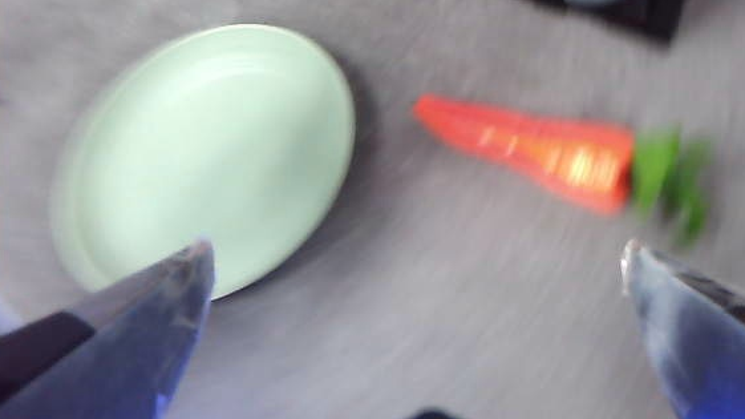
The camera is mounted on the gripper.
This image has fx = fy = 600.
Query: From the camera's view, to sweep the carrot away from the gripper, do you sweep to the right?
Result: Yes.
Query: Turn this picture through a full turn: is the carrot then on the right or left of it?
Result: Right.
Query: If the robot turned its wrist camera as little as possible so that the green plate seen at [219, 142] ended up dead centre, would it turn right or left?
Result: Left.
